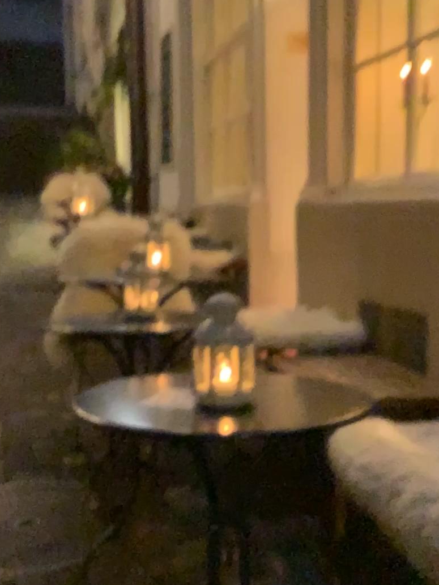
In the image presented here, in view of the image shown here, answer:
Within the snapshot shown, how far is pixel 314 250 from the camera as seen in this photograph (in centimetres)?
369

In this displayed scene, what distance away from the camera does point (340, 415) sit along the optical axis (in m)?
1.57

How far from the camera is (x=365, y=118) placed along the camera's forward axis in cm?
362

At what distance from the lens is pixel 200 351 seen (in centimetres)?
164

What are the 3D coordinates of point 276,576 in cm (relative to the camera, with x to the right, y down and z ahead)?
(16, 77, 245)

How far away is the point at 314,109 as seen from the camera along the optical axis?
3.79 metres

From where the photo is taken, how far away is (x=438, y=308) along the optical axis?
263 centimetres

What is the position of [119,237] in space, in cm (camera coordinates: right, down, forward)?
(-39, -22, 357)

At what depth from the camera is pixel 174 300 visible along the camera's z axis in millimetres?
2518

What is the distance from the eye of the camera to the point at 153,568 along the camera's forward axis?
256 cm

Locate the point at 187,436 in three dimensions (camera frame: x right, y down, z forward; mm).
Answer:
(-56, 253, 1587)

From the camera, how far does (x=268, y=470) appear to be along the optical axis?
312cm
